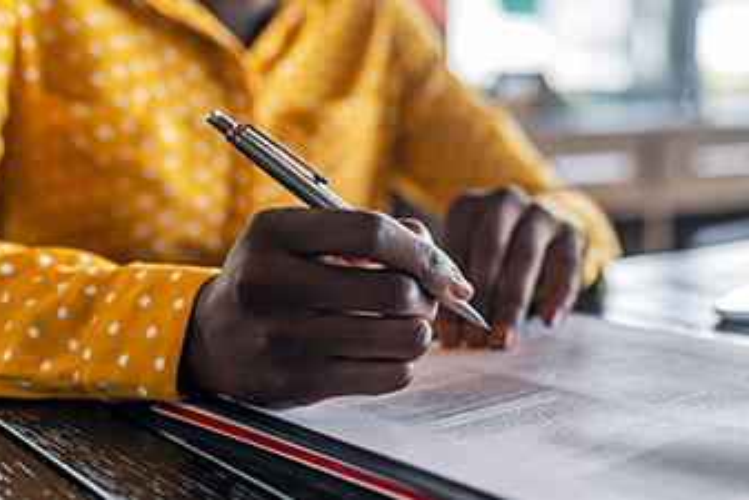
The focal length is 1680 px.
Input: Which lies at the greater depth: point x=250, y=92 or the pen at x=301, y=181?
A) the pen at x=301, y=181
B) point x=250, y=92
Output: B)
Input: For point x=334, y=72 and the pen clip at x=287, y=154, whose distance to the camera is larger?
A) point x=334, y=72
B) the pen clip at x=287, y=154
Output: A)
Input: Point x=345, y=92 — depth?
A) 113 centimetres
B) 248 centimetres
Output: A)
Input: Distance from the pen at x=301, y=181 to the pen clip at x=287, y=154? Use cm. A rough figure will do.
Output: 2 centimetres.
Input: I need the actual distance from point x=250, y=92 to point x=325, y=30, not the on-screen one.
A) 16 centimetres
B) 10 centimetres
Output: B)
Input: Depth estimate for point x=325, y=30, please.
A) 397 centimetres
B) 111 centimetres
C) 58 centimetres
D) 210 centimetres
Output: B)
